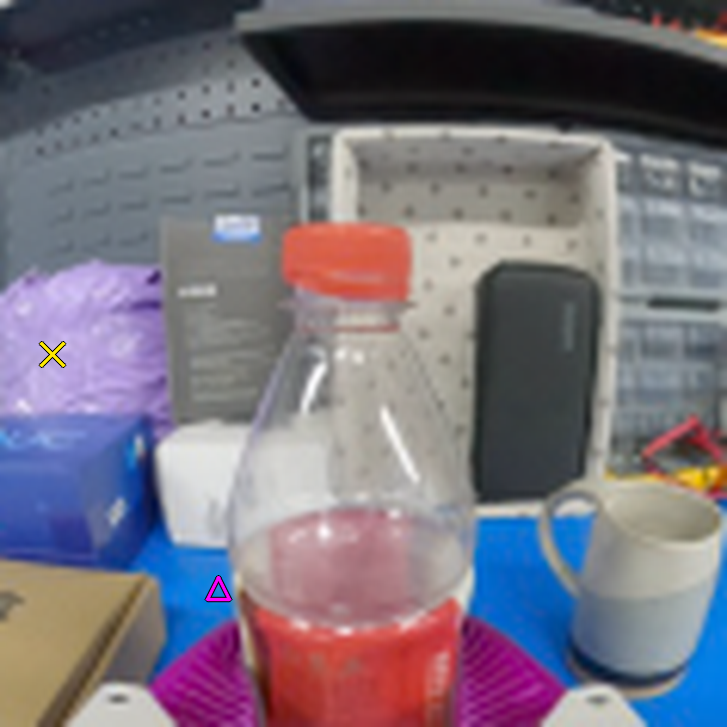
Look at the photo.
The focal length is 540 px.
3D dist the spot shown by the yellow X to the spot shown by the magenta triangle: 305 mm.
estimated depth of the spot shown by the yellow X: 492 mm.
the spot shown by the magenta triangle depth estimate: 371 mm.
